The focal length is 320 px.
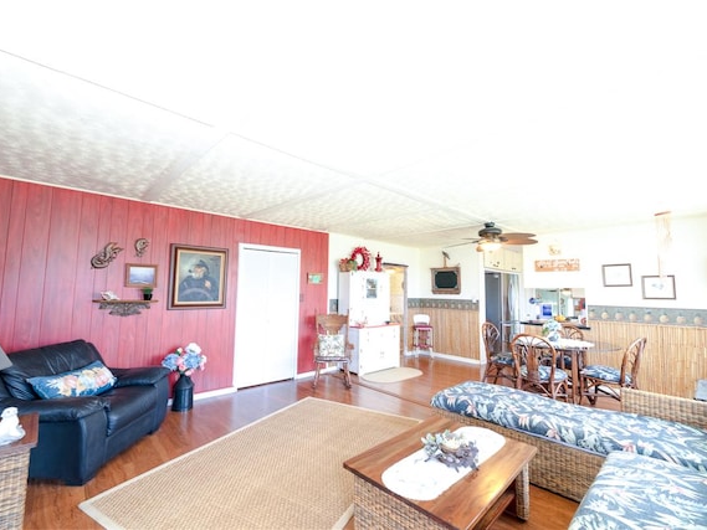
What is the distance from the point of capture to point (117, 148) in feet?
7.42

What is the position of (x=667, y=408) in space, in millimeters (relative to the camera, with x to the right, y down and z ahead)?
(2212, 1015, 2300)

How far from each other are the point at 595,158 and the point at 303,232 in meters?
3.88

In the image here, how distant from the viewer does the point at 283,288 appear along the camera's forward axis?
5016 mm

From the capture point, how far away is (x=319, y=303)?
546 centimetres

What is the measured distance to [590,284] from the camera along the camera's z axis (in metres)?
4.97

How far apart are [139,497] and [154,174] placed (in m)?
2.43

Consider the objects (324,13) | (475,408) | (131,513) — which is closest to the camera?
(324,13)

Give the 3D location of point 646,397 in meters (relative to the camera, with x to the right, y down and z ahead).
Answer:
(2.15, 0.98, 2.39)

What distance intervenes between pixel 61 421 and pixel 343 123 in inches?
106

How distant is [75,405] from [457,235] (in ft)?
17.2

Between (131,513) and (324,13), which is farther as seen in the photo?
(131,513)

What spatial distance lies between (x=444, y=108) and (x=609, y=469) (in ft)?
6.96

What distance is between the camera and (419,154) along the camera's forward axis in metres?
2.33

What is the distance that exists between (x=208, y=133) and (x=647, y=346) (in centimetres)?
583

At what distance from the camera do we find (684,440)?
1.95 m

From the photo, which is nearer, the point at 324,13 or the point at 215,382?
the point at 324,13

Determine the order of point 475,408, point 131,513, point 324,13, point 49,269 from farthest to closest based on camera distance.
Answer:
1. point 49,269
2. point 475,408
3. point 131,513
4. point 324,13

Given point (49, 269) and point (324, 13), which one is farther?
point (49, 269)

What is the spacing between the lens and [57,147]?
2257 mm

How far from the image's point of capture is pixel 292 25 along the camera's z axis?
1213 mm

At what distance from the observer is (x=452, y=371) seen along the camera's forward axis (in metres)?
5.63

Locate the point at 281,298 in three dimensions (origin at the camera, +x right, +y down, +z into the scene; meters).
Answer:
(-1.12, 0.52, 4.98)
